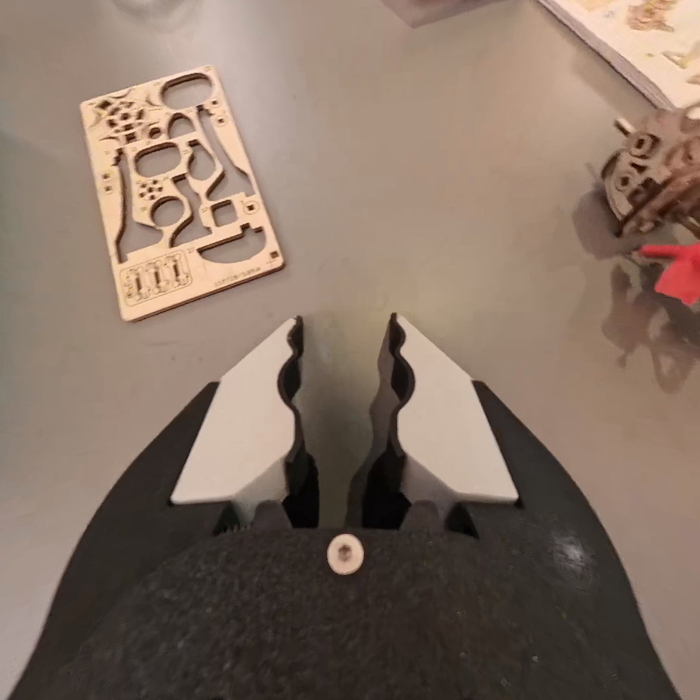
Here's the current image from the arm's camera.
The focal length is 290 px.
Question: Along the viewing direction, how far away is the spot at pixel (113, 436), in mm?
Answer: 144 mm, roughly.

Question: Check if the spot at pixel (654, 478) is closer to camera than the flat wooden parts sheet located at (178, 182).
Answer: Yep.

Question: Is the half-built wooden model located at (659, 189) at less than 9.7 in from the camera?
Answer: Yep.

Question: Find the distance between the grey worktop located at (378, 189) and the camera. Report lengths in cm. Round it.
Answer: Approximately 18 cm.

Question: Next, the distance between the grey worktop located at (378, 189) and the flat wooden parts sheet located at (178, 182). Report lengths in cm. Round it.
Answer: The distance is about 12 cm.

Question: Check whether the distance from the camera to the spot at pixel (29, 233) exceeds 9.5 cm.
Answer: Yep.

